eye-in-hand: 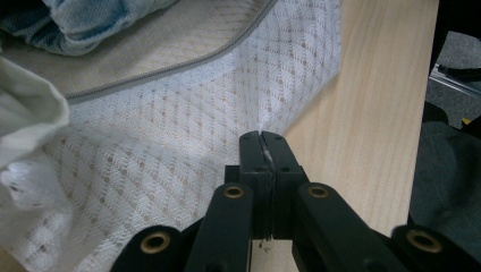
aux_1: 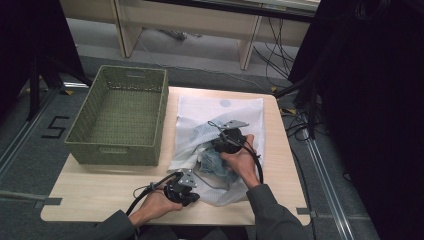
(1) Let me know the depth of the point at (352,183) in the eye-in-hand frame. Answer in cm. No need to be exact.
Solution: 12
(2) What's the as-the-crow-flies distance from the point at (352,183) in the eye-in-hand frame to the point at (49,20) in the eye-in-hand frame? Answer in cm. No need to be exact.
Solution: 18
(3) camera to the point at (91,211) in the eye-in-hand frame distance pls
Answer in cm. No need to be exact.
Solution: 9
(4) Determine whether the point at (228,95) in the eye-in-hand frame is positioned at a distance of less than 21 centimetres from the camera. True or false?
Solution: true
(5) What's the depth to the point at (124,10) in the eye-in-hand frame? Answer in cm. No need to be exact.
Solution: 14
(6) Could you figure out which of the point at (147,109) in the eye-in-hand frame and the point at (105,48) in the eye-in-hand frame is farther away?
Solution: point at (105,48) in the eye-in-hand frame
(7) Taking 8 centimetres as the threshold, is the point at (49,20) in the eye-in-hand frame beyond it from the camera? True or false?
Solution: true
